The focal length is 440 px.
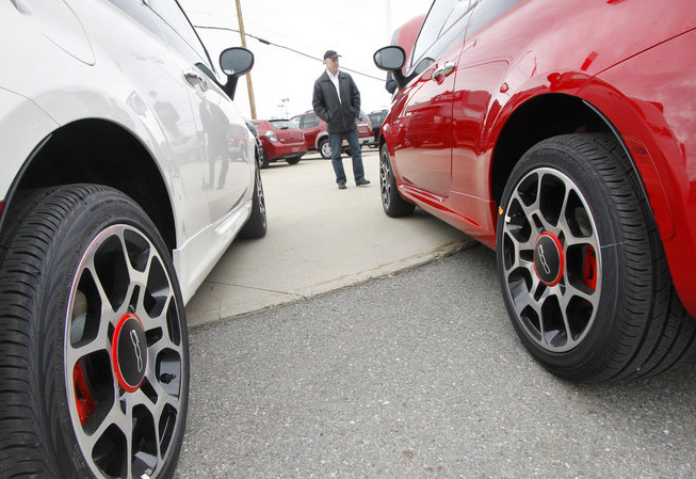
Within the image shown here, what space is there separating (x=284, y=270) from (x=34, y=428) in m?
2.03

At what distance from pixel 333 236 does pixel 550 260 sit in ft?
7.08

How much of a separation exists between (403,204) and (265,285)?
5.52ft

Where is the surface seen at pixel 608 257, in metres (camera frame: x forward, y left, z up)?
(1.12, -0.63, -0.05)

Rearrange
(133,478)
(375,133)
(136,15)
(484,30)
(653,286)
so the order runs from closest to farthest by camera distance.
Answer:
(133,478) < (653,286) < (136,15) < (484,30) < (375,133)

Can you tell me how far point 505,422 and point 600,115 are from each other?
816 mm

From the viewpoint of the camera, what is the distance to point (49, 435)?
0.65 metres

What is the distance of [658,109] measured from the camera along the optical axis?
36.9 inches

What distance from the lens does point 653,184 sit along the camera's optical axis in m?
0.99

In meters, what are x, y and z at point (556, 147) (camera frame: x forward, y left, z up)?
(1.29, -0.58, 0.25)

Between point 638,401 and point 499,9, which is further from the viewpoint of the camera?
point 499,9

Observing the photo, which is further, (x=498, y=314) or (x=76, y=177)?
(x=498, y=314)

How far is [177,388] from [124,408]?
231 mm

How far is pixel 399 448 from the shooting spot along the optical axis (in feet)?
3.70

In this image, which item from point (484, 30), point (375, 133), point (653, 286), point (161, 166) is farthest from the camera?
point (375, 133)

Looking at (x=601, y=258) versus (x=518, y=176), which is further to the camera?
(x=518, y=176)

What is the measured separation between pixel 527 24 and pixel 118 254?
1368 mm

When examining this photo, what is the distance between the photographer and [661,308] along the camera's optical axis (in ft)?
3.49

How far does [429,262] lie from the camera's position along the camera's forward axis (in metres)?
2.59

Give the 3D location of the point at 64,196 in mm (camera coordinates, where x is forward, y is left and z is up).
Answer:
(847, 564, 84)

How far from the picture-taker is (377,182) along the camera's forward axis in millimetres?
6493

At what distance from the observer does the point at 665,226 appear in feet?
3.21

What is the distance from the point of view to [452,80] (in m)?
1.99
